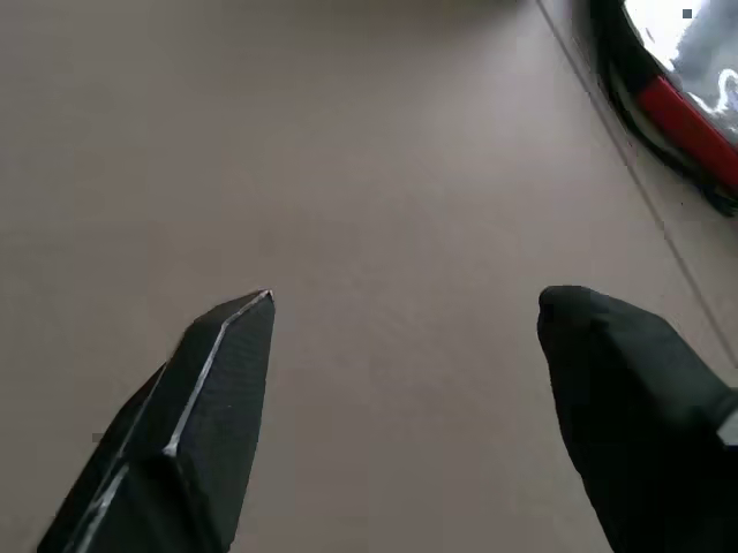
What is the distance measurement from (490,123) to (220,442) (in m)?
0.200

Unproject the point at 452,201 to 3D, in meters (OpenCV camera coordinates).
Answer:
(0.038, -0.032, 0.193)

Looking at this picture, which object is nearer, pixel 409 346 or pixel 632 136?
pixel 409 346

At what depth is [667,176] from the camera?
9.91 inches

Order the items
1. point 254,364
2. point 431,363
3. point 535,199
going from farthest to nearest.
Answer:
point 535,199 → point 431,363 → point 254,364

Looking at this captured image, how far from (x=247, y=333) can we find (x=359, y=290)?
8.5 centimetres

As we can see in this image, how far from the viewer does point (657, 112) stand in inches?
10.25

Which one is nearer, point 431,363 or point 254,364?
point 254,364

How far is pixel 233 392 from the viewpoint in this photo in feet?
0.236

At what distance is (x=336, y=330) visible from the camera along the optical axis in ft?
0.506

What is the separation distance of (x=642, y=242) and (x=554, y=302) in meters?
0.167

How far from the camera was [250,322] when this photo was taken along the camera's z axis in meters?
0.084

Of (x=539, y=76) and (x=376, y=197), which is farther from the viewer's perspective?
(x=539, y=76)

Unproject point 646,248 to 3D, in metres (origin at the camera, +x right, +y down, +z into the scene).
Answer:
(0.138, -0.014, 0.220)

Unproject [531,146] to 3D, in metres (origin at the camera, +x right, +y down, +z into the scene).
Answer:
(0.082, -0.064, 0.223)

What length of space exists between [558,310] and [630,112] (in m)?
0.238

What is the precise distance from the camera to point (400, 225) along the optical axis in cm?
18.1

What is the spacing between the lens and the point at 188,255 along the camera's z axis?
0.151 metres

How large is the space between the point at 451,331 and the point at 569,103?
161 millimetres

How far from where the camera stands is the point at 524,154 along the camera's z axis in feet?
0.718

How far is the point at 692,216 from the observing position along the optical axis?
0.244m

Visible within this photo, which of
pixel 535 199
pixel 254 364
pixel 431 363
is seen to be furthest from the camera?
pixel 535 199
